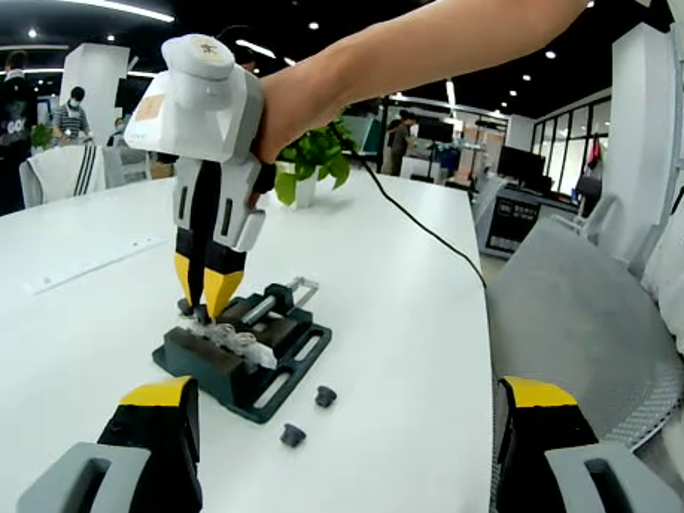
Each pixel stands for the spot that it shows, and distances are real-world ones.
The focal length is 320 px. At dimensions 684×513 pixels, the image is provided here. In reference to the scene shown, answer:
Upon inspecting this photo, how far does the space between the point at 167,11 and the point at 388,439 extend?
17.526 feet

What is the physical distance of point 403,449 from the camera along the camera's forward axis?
0.216 m

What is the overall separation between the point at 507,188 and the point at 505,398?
3.202 m

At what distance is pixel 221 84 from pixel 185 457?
6.71 inches

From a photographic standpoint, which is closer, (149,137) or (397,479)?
(149,137)

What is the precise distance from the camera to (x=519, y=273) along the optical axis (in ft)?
1.465

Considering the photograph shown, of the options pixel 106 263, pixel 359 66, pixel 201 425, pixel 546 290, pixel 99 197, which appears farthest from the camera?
pixel 99 197

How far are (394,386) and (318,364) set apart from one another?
0.261 feet

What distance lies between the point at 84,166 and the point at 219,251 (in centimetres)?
107.4

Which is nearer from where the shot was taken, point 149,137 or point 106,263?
point 149,137

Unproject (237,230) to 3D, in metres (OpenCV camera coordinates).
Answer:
(-0.072, -0.018, 0.209)

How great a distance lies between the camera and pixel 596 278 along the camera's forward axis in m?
0.275

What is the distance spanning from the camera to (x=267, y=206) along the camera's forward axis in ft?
2.893

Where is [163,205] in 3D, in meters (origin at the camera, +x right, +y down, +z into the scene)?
(-0.510, -0.144, 0.790)

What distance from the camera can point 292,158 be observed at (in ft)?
2.631

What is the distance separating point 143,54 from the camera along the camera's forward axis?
4253 millimetres

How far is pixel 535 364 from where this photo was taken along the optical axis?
0.954ft

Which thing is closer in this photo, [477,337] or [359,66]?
[359,66]

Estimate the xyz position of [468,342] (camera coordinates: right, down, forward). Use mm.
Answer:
(162, 110, 371)

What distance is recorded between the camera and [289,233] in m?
0.681

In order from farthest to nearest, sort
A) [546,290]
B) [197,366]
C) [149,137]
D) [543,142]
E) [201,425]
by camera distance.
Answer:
[543,142] → [546,290] → [197,366] → [201,425] → [149,137]

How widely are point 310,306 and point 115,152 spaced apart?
3.703ft

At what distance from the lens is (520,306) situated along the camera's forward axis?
39.1cm
